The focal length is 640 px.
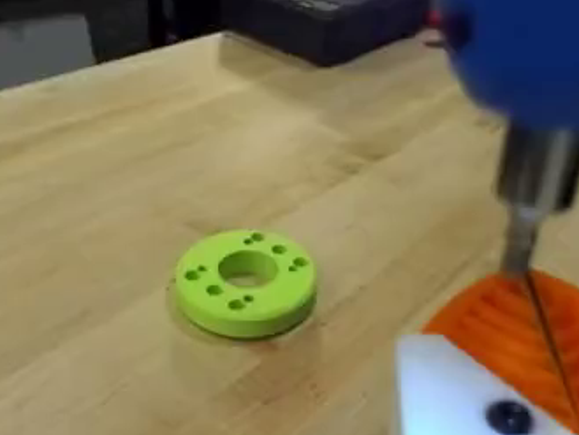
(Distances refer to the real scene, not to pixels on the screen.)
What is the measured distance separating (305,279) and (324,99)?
0.314m

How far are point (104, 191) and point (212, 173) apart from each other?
0.084 m

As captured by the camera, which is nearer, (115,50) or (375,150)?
(375,150)

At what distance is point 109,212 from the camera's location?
0.488m

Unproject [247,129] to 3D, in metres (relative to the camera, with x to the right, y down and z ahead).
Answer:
(-0.037, -0.081, 0.609)

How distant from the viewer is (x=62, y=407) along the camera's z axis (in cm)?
34.1

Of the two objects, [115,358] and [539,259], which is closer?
[115,358]

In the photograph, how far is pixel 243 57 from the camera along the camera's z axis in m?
0.747

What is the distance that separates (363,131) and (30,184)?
292 mm

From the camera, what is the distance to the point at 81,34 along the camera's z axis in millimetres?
1569

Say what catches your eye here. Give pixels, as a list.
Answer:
- green ring [243, 284]

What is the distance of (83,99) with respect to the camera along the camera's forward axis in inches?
24.89

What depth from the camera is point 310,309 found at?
0.406m

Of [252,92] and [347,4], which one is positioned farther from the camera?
[347,4]

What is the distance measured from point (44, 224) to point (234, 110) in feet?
0.758

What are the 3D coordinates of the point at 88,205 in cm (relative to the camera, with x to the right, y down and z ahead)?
(-14.5, -0.8, 49.3)

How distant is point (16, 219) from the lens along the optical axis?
0.474m

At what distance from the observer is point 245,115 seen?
63.2cm
